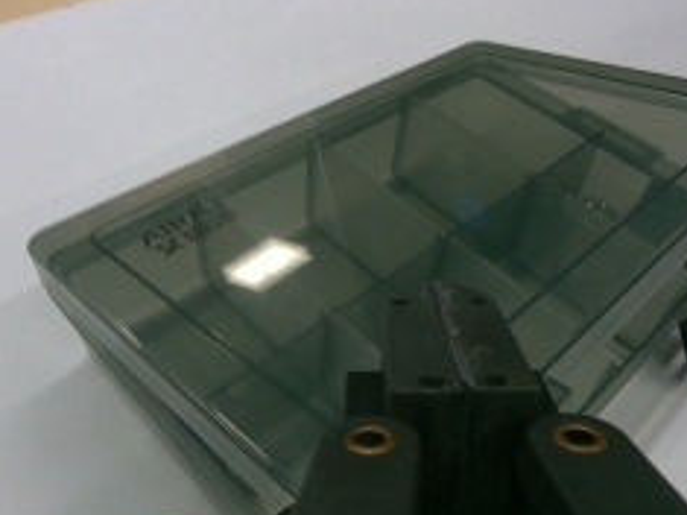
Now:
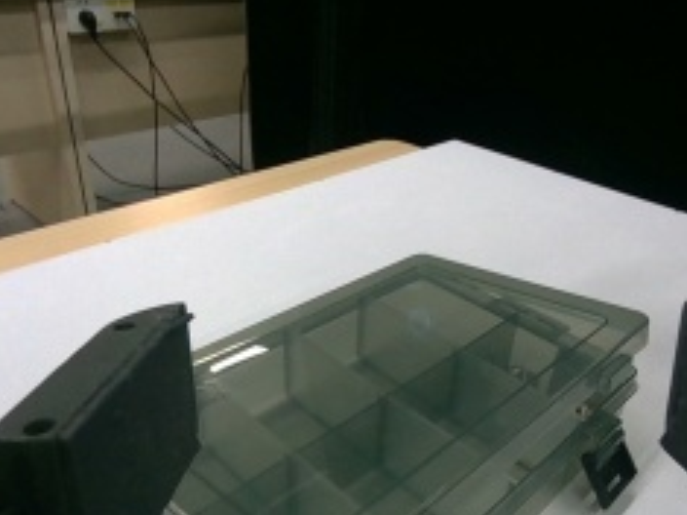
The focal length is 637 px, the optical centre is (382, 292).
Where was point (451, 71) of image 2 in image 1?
out of view
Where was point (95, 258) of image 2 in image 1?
[53, 28]
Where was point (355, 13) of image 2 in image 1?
out of view
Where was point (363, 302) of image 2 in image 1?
[408, 106]
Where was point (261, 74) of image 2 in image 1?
out of view
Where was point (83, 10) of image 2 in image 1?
out of view
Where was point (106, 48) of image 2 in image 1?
out of view
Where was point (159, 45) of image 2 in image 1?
out of view
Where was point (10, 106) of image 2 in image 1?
out of view
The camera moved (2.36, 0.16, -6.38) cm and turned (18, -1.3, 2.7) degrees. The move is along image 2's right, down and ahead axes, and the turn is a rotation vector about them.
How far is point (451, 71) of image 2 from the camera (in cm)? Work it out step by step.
In image 1: out of view, so can't triangulate
Depth ≈ 127.8 cm
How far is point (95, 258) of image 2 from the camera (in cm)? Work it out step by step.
In image 1: (53, 28)
Lens distortion: small
With the camera's turn undone = (53, 28) rotated by (-18, 1.3, -2.7) degrees = (87, 257)
Parallax in x = 87 - 95 = -8 px, too small to triangulate
Depth ≈ 42.3 cm
